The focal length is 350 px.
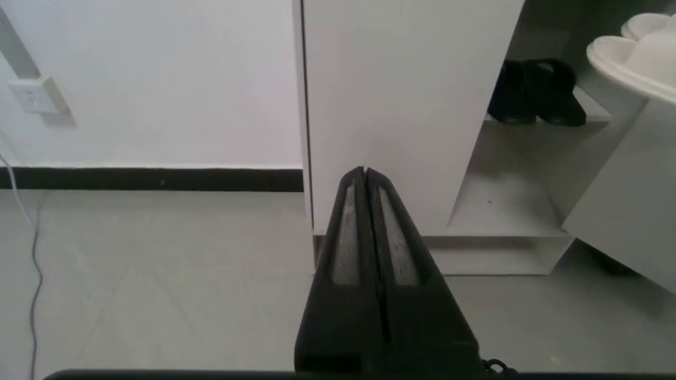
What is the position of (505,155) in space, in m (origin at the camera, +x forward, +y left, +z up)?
(0.859, -0.423, 0.095)

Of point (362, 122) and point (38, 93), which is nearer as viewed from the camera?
point (362, 122)

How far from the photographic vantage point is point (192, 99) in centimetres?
79.3

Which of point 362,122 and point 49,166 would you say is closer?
point 362,122

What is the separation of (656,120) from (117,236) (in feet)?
3.59

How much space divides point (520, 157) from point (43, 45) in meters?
1.09

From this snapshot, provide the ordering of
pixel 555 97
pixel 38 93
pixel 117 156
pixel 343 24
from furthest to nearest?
pixel 117 156, pixel 38 93, pixel 555 97, pixel 343 24

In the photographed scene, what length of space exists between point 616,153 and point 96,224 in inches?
44.35

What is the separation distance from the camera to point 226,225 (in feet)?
2.90

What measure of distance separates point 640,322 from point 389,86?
77.0 centimetres

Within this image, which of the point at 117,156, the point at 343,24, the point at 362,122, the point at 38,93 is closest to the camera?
the point at 343,24

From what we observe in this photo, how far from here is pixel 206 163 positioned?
90.9cm

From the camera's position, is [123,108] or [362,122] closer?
[362,122]

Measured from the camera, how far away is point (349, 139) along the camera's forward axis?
1.722 ft

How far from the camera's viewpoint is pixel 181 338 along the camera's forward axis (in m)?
0.68

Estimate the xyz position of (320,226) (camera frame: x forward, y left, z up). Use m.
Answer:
(0.646, 0.029, -0.061)

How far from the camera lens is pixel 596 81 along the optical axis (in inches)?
24.48

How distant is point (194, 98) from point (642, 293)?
112.0cm

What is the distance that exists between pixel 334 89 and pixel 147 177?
2.264 feet

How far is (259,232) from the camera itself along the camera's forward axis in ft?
2.85

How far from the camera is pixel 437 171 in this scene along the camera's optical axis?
1.894 ft

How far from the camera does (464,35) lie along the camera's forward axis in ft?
1.41

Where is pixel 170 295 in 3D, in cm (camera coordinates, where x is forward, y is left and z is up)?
(74.7, 35.9, -22.0)
